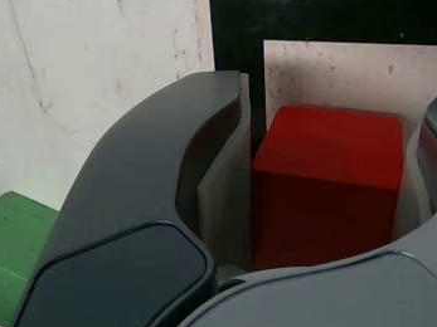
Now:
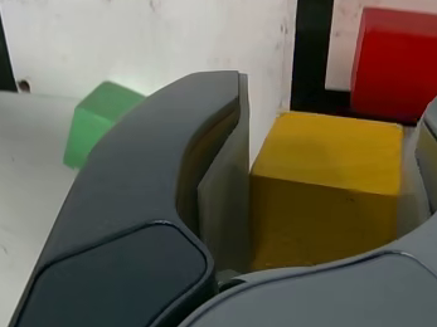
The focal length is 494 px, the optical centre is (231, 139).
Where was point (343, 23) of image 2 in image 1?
hidden
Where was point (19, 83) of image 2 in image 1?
out of view
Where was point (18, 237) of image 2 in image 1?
out of view
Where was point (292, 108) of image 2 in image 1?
hidden
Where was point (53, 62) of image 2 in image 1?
out of view
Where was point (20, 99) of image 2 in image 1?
out of view
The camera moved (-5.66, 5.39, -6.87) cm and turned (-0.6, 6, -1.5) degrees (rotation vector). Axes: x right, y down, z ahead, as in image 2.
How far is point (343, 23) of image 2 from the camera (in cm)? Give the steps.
Match in image 1: hidden, so can't triangulate
Depth ≈ 24.8 cm
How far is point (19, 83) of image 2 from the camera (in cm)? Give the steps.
Match in image 1: out of view, so can't triangulate
Depth ≈ 30.3 cm
